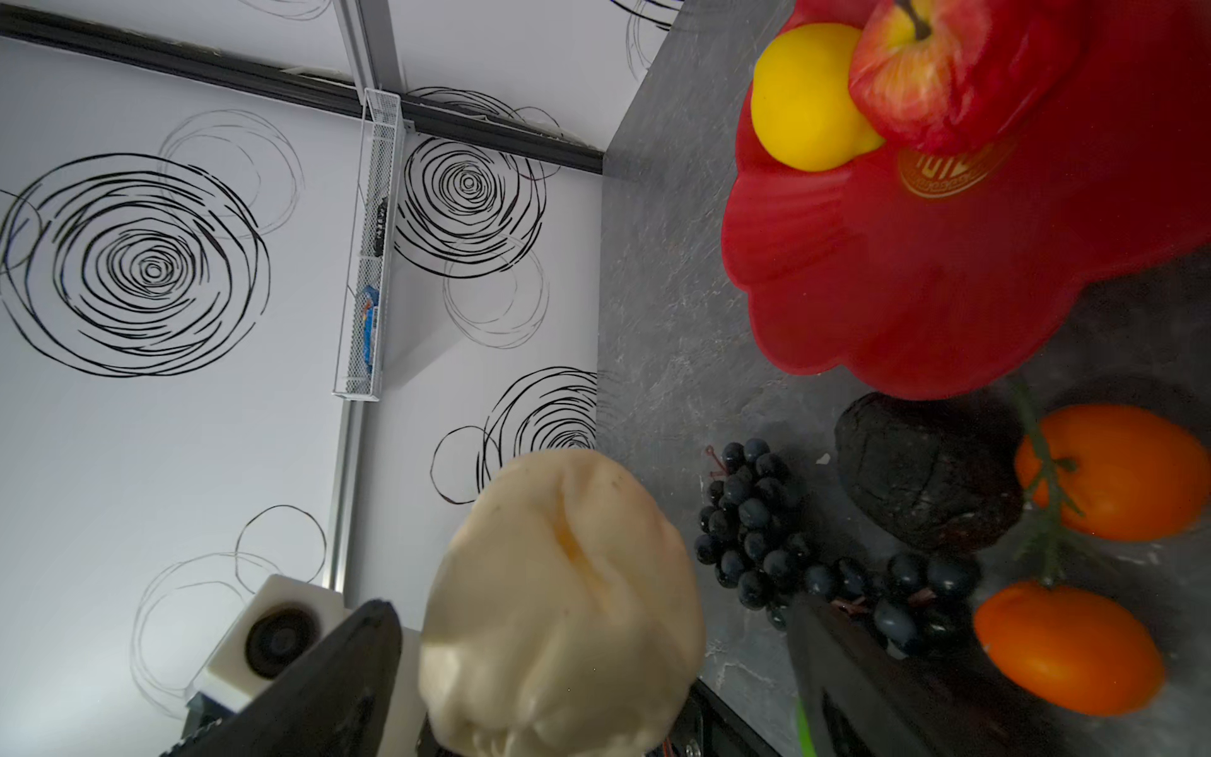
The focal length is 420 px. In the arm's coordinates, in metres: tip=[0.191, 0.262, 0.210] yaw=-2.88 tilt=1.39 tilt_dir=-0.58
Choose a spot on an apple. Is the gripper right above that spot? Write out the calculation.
Apple: at (956, 64)
Where the gripper would land: (1093, 590)
Gap right in the image ≈ 0.035 m, ignoring height (the point only appears left of the landing spot because of the viewpoint)
Gap up in the image ≈ 0.172 m
Image right, in the arm's axes = (cos(yaw), sin(yaw)) = (cos(-2.88), sin(-2.88)) = (-0.966, -0.259)
Image up, in the arm's axes = (-sin(yaw), cos(yaw)) = (0.259, -0.966)
Move = gap right × image right + gap up × image up = 0.035 × (-0.966, -0.259) + 0.172 × (0.259, -0.966) = (0.011, -0.175) m
New position = tip + move = (0.191, 0.262) + (0.011, -0.175) = (0.202, 0.087) m
Length of the move = √(0.011² + (-0.175)²) = 0.175 m
Lined up (within 0.02 m)? 0.175 ≥ 0.02, so no
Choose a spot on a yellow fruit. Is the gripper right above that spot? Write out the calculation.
Yellow fruit: at (813, 130)
Where the gripper would land: (1093, 590)
Gap right in the image ≈ -0.034 m
Gap up in the image ≈ 0.218 m
Image right, in the arm's axes = (cos(yaw), sin(yaw)) = (cos(-2.88), sin(-2.88)) = (-0.966, -0.259)
Image up, in the arm's axes = (-sin(yaw), cos(yaw)) = (0.259, -0.966)
Move = gap right × image right + gap up × image up = -0.034 × (-0.966, -0.259) + 0.218 × (0.259, -0.966) = (0.089, -0.202) m
New position = tip + move = (0.191, 0.262) + (0.089, -0.202) = (0.280, 0.060) m
Length of the move = √(0.089² + (-0.202)²) = 0.221 m
Lined up (within 0.02 m)? 0.221 ≥ 0.02, so no
